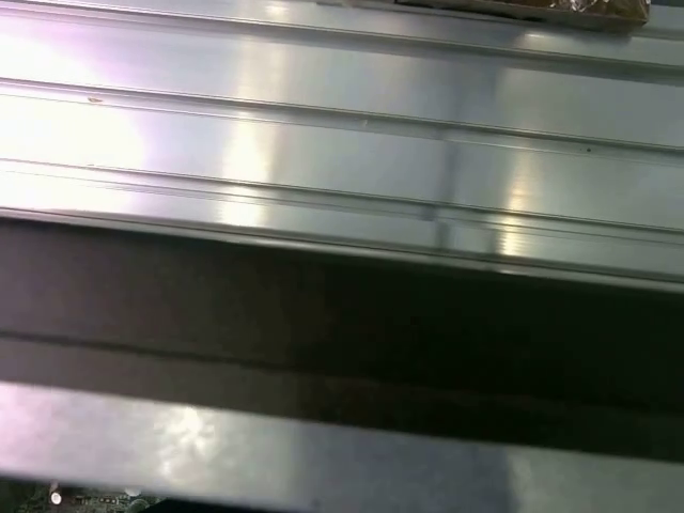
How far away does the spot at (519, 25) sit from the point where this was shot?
0.210 meters.
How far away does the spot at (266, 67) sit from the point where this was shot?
0.209 meters.
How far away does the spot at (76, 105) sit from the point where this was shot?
0.207 meters.
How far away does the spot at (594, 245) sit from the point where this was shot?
0.211 meters.
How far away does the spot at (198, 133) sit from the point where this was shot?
0.209 meters.
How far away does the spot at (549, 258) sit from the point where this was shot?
0.212 meters.
